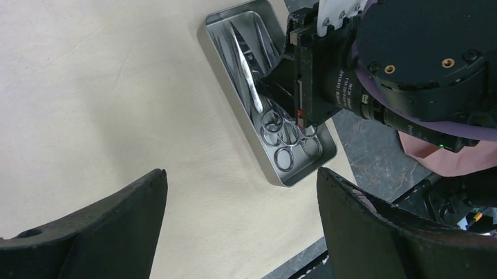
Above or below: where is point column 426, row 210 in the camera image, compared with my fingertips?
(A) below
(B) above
(A) below
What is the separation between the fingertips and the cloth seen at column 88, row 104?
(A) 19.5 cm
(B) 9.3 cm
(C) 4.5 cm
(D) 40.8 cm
(A) 19.5 cm
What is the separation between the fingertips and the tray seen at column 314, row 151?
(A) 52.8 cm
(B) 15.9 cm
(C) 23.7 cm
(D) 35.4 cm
(C) 23.7 cm
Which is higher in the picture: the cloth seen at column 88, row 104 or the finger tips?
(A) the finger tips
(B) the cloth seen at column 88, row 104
(B) the cloth seen at column 88, row 104
